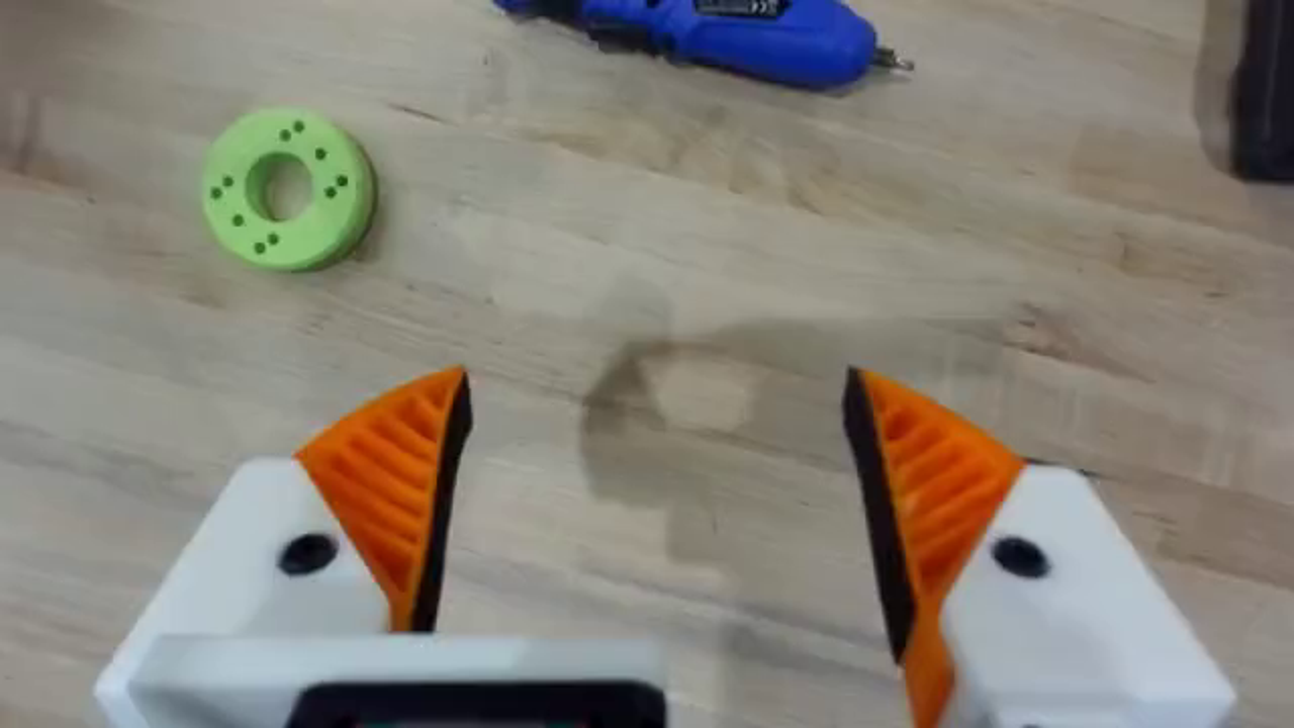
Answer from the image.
the depth at the green disc near (275,134)?

15.8in

Before I do anything, I need to know how wide the green disc near (275,134) is.

3.6in

